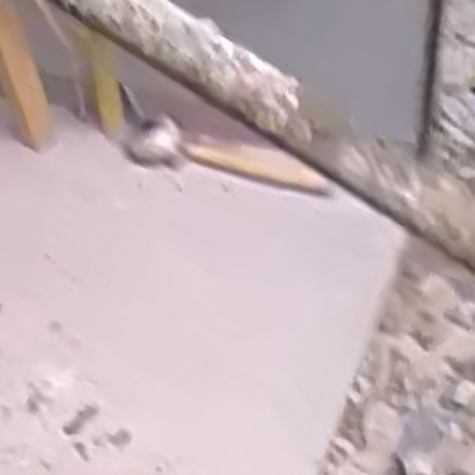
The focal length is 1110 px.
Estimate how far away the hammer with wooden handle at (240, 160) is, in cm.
190.8
